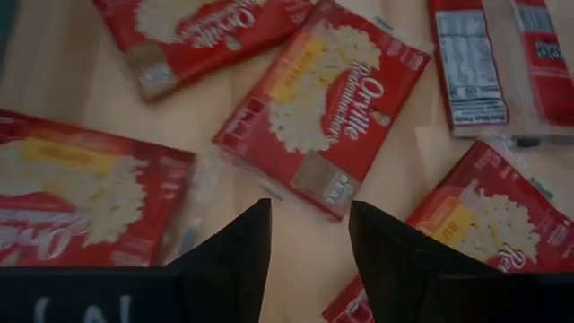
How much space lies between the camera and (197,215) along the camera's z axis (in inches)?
7.77

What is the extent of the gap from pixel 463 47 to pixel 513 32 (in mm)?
47

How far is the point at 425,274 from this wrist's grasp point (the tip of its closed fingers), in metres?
0.054

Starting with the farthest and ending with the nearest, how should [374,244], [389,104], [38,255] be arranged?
[389,104]
[38,255]
[374,244]

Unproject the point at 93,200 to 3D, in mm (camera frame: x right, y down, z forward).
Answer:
(-123, 23, 182)

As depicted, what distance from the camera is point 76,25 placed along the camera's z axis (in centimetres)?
24.3

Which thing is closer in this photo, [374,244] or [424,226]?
[374,244]

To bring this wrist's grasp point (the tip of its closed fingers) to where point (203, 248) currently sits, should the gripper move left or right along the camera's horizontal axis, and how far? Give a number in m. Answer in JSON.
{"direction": "left", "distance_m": 0.030}

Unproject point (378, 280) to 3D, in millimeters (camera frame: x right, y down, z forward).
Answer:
(25, 33, 81)

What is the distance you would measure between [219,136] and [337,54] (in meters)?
0.111

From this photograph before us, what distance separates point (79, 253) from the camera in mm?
171

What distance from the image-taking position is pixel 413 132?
22.7 cm

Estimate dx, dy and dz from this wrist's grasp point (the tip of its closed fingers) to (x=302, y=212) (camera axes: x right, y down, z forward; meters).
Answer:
(-0.001, 0.014, 0.093)

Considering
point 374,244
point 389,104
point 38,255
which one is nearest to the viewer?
point 374,244

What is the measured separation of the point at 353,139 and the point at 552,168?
0.162 m

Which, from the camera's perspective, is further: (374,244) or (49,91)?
(49,91)

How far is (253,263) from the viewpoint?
7.2cm

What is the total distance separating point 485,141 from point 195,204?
224 millimetres

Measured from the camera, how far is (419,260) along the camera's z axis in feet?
0.206

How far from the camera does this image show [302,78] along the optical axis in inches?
8.48

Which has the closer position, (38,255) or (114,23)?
(38,255)

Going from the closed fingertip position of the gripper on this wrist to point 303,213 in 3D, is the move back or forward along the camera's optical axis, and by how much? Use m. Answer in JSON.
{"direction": "forward", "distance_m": 0.092}

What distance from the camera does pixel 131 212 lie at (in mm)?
181

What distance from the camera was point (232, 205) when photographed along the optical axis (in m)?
0.201

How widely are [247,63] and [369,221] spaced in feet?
0.630

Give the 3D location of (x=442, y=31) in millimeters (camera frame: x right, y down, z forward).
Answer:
(133, -114, 249)

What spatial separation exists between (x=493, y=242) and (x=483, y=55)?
0.504 feet
